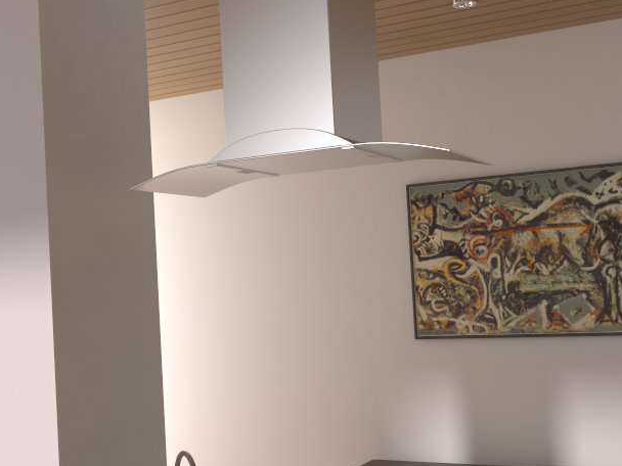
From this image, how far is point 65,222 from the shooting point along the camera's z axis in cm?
205

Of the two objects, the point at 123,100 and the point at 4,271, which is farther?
the point at 123,100

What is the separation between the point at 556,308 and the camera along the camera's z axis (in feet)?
14.4

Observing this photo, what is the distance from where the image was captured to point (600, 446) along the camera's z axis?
14.1 feet

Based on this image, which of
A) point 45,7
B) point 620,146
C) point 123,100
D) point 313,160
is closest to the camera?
point 313,160

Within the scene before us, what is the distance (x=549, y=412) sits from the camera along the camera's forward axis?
4.39 metres

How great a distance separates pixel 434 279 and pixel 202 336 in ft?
4.80

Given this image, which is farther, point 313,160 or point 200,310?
point 200,310

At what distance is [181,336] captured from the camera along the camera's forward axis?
535 cm

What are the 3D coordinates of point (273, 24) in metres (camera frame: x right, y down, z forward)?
(-0.08, -0.42, 1.84)

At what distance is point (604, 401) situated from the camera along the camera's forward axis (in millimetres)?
4284

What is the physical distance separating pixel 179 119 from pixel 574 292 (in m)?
2.48

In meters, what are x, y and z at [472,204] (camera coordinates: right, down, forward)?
(0.80, -0.14, 4.58)

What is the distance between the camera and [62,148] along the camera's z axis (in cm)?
206

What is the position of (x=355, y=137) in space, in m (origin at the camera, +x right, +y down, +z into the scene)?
(0.09, -0.19, 1.86)

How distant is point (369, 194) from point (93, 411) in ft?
9.65

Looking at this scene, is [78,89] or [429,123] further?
[429,123]

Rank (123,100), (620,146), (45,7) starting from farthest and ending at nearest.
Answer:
(620,146) > (123,100) > (45,7)

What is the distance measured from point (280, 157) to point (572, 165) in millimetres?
2862

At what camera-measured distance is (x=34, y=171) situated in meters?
2.02

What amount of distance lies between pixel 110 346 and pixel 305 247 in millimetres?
2886

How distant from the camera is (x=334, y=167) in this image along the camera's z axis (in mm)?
2031

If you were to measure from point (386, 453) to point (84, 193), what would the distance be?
307 centimetres
